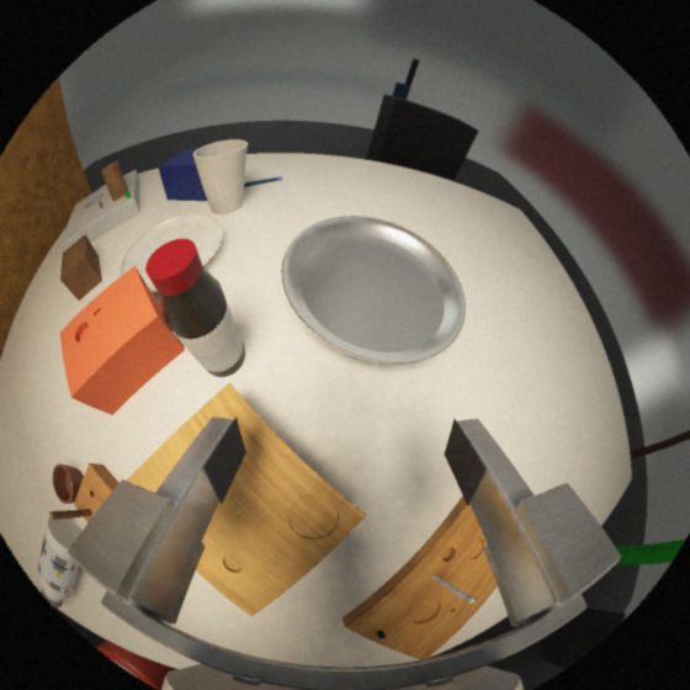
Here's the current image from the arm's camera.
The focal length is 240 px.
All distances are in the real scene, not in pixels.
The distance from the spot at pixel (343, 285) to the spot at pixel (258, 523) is 9.0 inches.
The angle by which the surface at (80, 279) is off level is 90°.
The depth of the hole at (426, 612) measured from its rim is 0.2 inches.
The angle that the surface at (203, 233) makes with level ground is 1°.
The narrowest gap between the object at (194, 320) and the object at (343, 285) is 2.0 inches.
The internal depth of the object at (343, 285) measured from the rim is 0.7 inches.
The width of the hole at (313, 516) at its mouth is 1.2 inches.
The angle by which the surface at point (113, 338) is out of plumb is 90°.
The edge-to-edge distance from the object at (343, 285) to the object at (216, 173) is 5.0 inches.
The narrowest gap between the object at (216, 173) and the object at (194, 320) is 7.7 inches.
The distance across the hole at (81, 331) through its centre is 0.8 inches.
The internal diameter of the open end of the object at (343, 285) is 8.1 inches.
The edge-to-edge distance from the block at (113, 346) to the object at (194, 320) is 0.8 inches.
